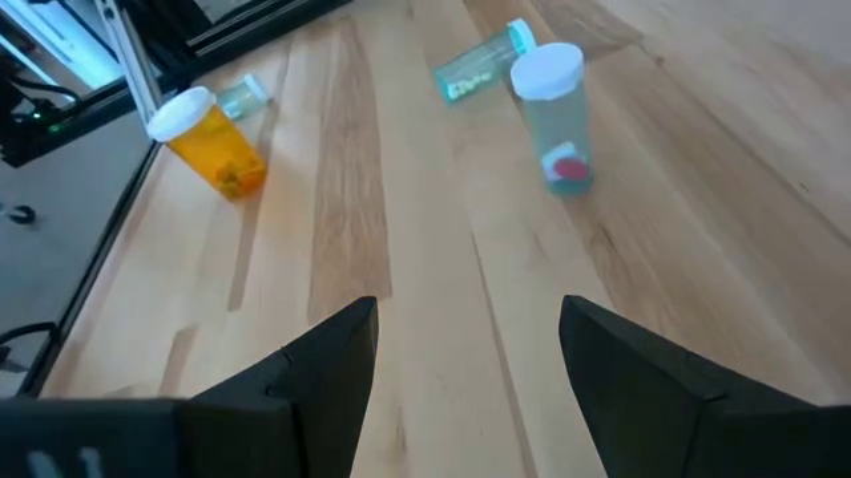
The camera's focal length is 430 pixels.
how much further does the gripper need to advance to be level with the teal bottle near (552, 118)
It's 3.1 inches.
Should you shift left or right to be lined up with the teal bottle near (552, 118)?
Looks like right.
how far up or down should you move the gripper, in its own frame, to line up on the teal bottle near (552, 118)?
Move 1.6 inches up.
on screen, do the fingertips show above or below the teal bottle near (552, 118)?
The fingertips appear below the teal bottle near (552, 118) in the picture.
